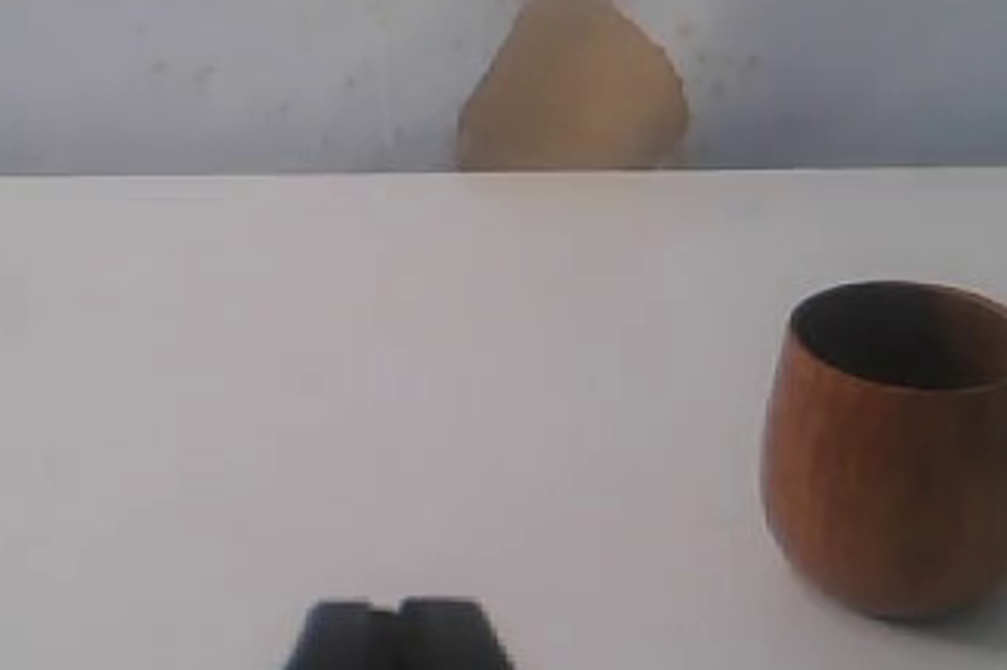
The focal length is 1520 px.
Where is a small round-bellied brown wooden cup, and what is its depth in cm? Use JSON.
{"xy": [906, 424], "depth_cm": 37.6}
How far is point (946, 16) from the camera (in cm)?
66.9
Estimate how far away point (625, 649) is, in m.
0.410
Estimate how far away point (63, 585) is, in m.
0.448
